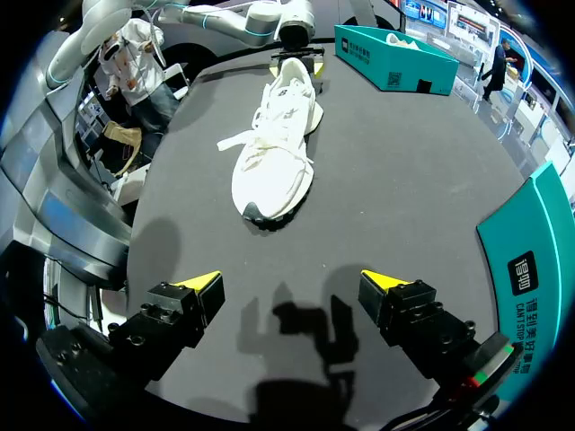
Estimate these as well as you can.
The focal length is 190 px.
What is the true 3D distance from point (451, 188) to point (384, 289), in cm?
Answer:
Around 28.7 centimeters.
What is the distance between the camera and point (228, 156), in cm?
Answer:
Around 33.4 centimeters.
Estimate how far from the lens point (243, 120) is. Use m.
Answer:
It's roughly 0.387 meters from the lens.
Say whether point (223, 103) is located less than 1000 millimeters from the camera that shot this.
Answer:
yes
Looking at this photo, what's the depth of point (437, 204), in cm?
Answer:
It's roughly 23.1 centimeters from the lens.
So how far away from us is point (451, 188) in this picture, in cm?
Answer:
Close to 23.9 centimeters.
